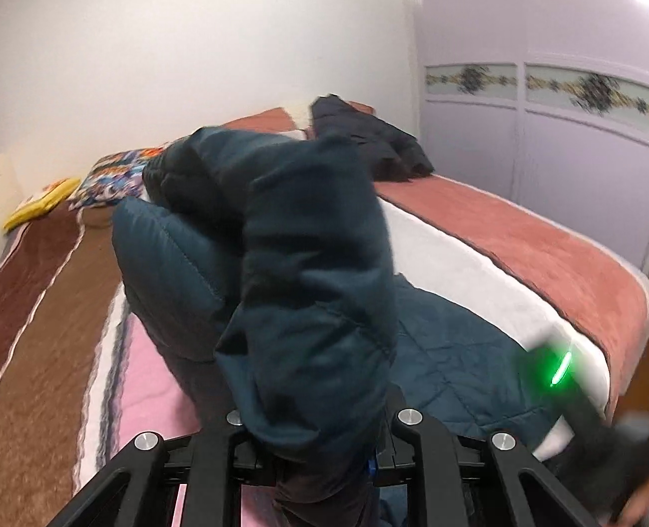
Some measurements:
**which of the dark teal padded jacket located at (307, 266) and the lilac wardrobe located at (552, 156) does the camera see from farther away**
The lilac wardrobe.

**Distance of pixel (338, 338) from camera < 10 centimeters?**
Yes.

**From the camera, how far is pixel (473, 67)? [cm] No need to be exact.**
About 137 centimeters.

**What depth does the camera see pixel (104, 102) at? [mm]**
About 1109 millimeters.

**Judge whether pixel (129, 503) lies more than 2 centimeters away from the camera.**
Yes.

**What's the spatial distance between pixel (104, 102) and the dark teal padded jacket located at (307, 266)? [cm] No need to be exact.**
About 172 centimeters.

